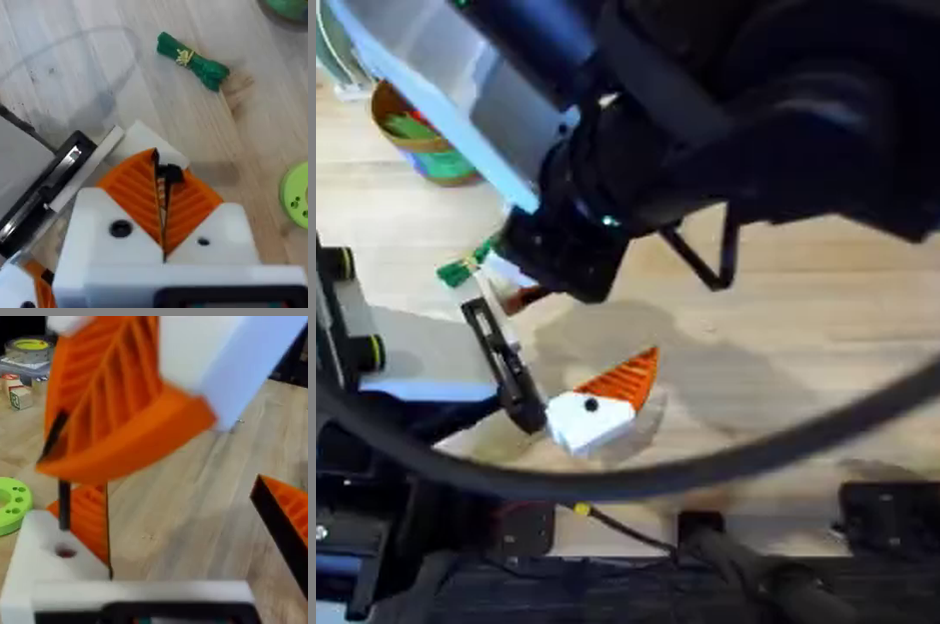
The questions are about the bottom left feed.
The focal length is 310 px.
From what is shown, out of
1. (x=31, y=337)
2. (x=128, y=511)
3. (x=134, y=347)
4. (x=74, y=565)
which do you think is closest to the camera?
(x=74, y=565)

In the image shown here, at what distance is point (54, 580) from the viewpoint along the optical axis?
87 millimetres

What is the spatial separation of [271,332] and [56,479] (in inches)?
14.63

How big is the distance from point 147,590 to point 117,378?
0.078 meters

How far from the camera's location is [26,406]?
0.572 m

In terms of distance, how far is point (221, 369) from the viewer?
9.6cm

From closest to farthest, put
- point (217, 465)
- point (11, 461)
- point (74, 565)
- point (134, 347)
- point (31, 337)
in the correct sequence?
point (74, 565) < point (134, 347) < point (11, 461) < point (217, 465) < point (31, 337)

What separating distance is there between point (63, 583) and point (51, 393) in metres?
0.098

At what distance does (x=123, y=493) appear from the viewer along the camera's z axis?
1.403 ft

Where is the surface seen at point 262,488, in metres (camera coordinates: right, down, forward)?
(0.050, 0.009, 0.153)

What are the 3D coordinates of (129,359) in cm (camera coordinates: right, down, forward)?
(-0.9, -4.2, 11.9)

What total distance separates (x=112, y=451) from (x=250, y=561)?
1.024 feet

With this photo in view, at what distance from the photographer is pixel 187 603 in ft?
0.261

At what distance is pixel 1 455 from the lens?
446mm

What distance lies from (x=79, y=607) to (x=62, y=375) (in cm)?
10.7

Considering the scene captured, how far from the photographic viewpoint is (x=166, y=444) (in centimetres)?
11.2

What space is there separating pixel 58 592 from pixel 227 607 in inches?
1.69

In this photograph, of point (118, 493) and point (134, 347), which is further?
point (118, 493)

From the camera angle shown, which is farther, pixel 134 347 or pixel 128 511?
pixel 128 511

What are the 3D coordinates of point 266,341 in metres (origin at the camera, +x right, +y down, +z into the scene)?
(0.034, -0.039, 0.101)

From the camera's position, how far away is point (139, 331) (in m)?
0.117

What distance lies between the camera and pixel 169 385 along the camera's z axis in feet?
0.327

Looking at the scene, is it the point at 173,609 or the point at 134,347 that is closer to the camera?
the point at 173,609
